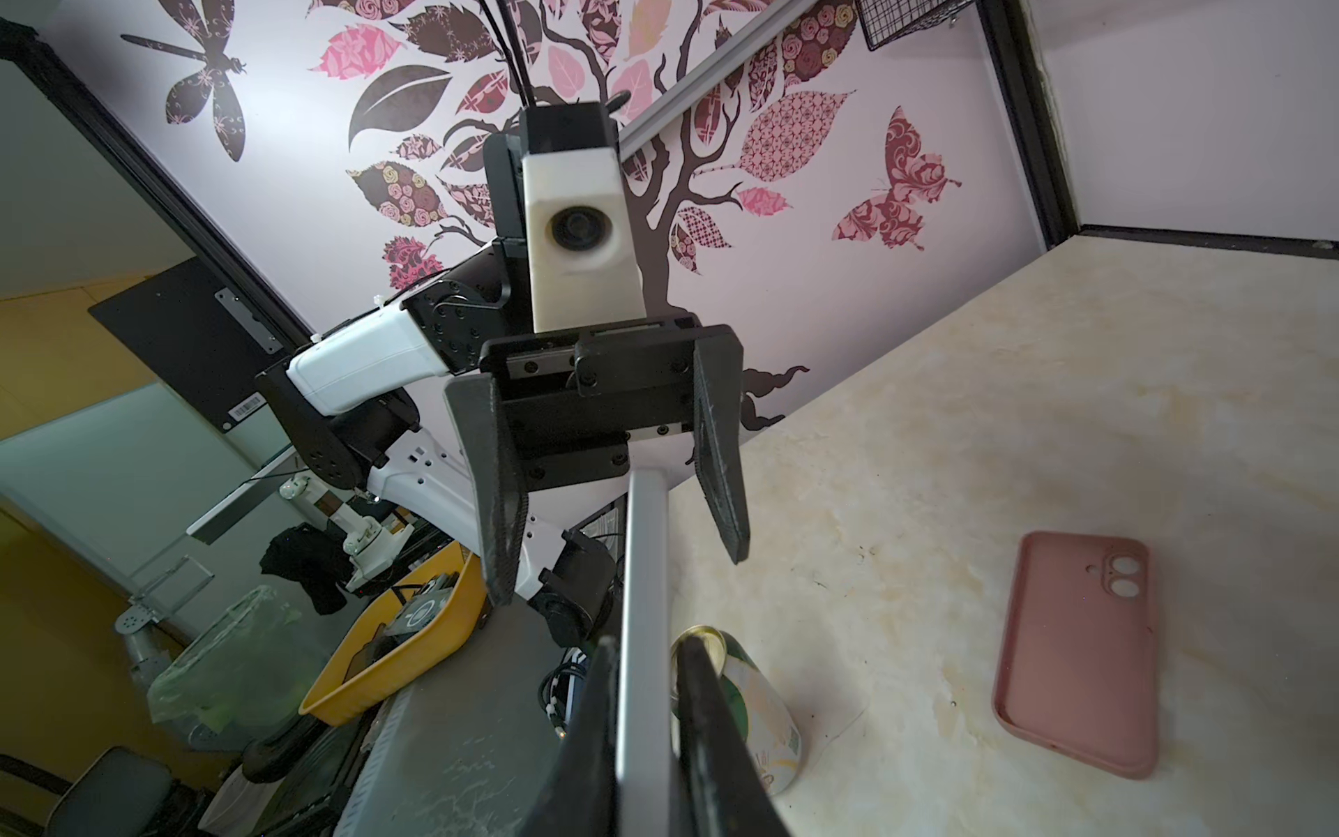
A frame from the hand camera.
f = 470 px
Q1. Say the depth of the empty pink phone case. Measure in mm.
A1. ~311 mm

Q2. How long is the empty pink phone case, measured along its longest visible side? Measure in mm.
A2. ~154 mm

